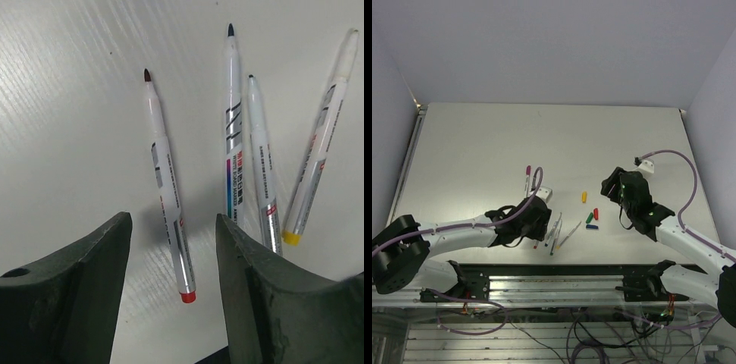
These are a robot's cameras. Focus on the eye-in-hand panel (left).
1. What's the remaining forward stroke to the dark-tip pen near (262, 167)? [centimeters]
Approx. 3.6 centimeters.
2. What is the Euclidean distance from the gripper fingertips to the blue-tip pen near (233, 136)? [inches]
My estimate: 2.1 inches.
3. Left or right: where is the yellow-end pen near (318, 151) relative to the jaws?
Right, as far as I can tell.
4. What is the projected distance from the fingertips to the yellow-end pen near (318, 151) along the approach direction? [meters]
That'd be 0.045 meters.
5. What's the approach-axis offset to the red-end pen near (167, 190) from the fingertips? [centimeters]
Still 2.3 centimeters.
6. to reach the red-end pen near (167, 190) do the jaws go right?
nope
